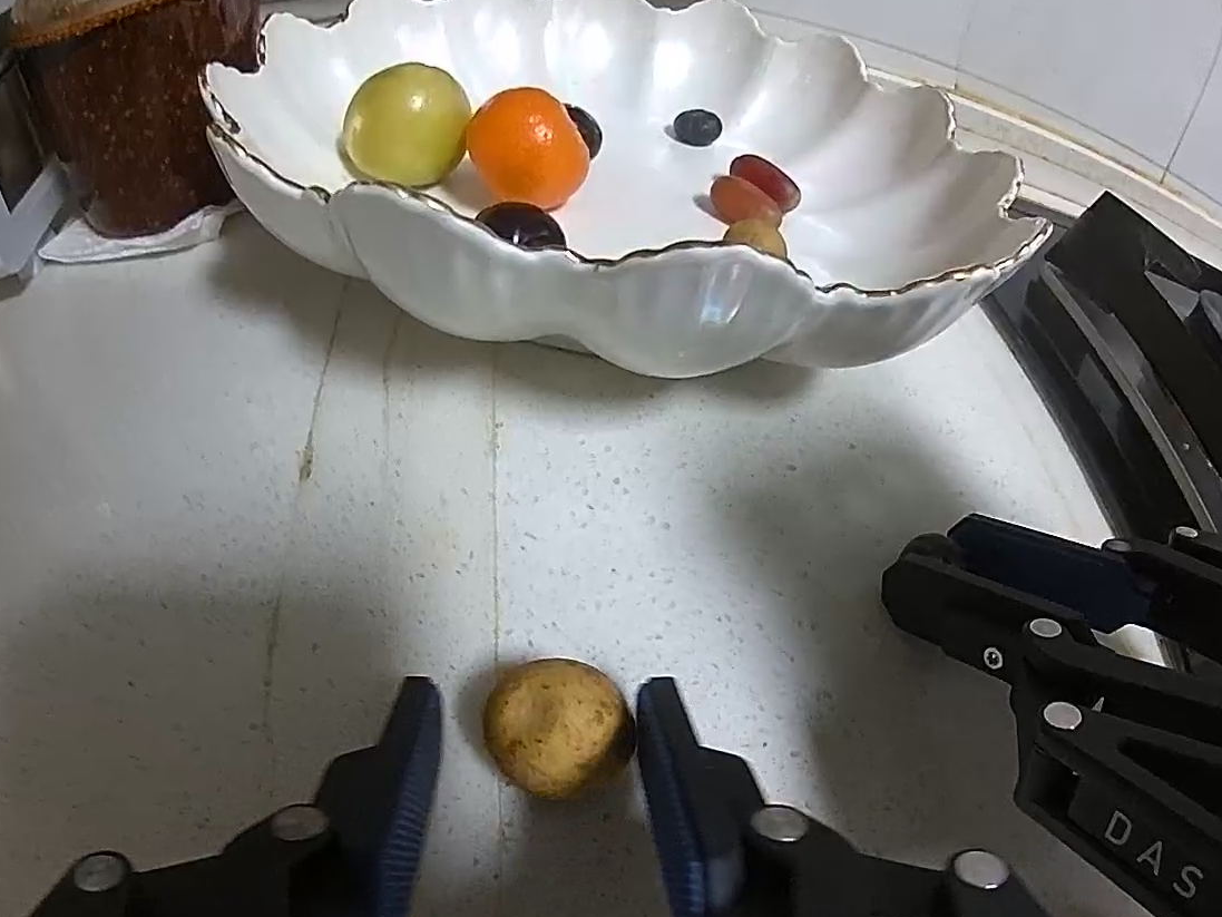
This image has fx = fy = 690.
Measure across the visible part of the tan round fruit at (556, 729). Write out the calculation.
True span ≈ 2.6 cm
Edges: (556, 657), (556, 800)
Span in the image = 800 - 657 = 143 px
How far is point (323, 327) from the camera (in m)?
0.20
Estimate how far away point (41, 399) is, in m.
0.18
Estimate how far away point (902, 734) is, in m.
0.14
